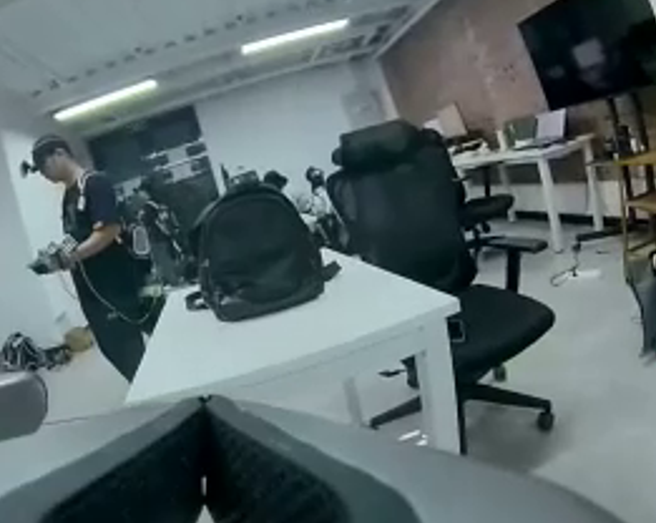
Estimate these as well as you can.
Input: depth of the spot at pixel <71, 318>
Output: As far as I can tell, the spot at pixel <71, 318> is 11.0 ft from the camera.
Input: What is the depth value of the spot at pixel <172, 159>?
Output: The scene depth at the spot at pixel <172, 159> is 14.1 ft.
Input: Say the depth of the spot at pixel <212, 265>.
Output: The camera is separated from the spot at pixel <212, 265> by 2.8 ft.
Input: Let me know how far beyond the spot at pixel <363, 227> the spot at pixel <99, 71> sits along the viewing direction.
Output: The distance from the camera to the spot at pixel <99, 71> minus the distance to the spot at pixel <363, 227> comes out to 6.0 ft.
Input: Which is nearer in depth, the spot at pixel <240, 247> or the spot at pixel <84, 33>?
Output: For the spot at pixel <240, 247> versus the spot at pixel <84, 33>, closer to the camera is the spot at pixel <240, 247>.
